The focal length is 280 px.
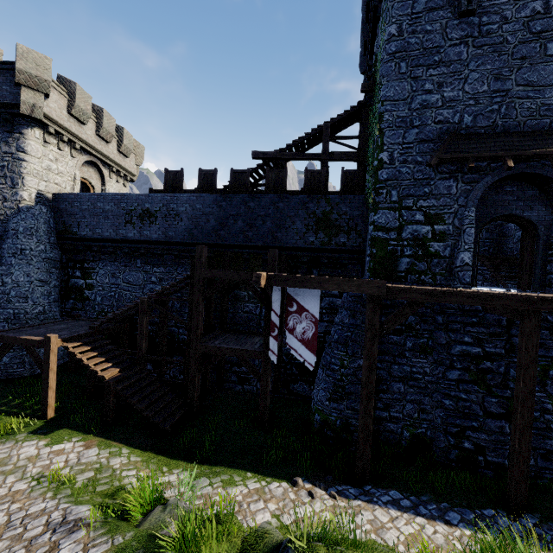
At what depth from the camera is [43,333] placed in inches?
457

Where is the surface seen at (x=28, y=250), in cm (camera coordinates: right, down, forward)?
(-1310, -139, 1459)

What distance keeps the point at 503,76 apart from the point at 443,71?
1977mm

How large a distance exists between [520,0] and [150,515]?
19047mm

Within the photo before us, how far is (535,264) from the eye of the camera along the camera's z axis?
1033 cm

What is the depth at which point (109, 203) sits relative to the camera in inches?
611

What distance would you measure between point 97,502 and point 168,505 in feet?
7.62

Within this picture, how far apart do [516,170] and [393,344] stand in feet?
24.5

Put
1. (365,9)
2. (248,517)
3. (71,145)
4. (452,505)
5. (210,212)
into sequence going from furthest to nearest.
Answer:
(71,145) > (365,9) > (210,212) > (452,505) > (248,517)

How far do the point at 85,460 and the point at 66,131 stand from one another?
17.6m

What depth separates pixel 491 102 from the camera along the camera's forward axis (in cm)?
998

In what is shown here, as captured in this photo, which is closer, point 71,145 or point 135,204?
point 135,204

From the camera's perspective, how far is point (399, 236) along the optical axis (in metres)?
10.8

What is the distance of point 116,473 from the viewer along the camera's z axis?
26.2ft

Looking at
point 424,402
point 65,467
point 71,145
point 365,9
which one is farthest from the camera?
point 71,145

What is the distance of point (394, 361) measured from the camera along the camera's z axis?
33.3 feet

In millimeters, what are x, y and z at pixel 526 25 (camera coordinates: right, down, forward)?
(8778, -8809, 9703)

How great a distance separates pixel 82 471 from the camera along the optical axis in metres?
7.97

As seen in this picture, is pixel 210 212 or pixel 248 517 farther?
pixel 210 212

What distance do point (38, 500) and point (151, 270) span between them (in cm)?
1066

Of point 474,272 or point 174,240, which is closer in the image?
point 474,272

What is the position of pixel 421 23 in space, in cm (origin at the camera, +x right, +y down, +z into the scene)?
(553, -966, 1057)

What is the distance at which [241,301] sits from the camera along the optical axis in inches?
580
